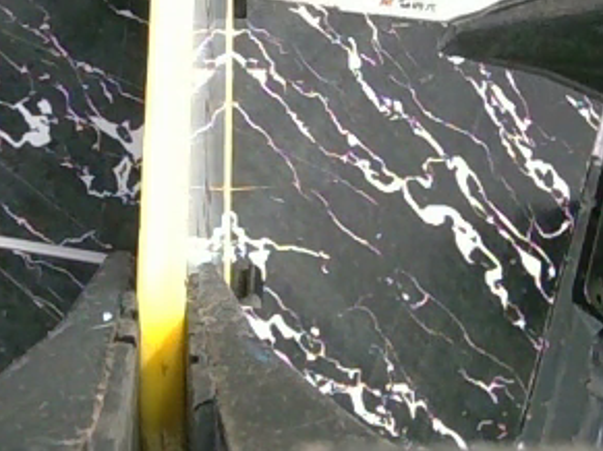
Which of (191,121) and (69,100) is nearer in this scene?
(191,121)

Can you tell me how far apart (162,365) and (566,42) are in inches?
6.19

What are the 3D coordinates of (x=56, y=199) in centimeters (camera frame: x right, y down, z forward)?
(-10.8, -1.1, 38.4)

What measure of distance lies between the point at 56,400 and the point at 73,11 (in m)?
0.368

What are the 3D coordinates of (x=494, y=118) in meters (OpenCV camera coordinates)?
(0.128, -0.073, 0.625)

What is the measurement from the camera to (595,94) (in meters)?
0.248

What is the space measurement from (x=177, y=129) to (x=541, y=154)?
0.553 m

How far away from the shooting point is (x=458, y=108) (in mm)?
602

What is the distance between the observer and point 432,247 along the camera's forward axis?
0.539 metres

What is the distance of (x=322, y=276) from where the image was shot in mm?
473

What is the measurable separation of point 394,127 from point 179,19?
1.400 feet

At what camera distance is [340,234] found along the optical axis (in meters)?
0.492

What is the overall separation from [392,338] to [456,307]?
0.195 ft

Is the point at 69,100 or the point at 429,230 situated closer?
the point at 69,100

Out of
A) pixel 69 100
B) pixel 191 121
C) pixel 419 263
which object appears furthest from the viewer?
pixel 419 263

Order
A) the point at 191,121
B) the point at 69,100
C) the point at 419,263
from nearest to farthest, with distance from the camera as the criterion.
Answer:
the point at 191,121 < the point at 69,100 < the point at 419,263

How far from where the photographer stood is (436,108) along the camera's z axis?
0.585 metres

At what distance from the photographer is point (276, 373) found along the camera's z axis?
96 mm

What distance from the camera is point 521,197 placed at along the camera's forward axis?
2.009 feet

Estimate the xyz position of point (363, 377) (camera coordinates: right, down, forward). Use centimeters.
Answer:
(3.0, 7.7, 47.0)

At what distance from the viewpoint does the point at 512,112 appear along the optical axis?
0.642m

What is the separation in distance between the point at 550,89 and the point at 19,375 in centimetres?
63.8
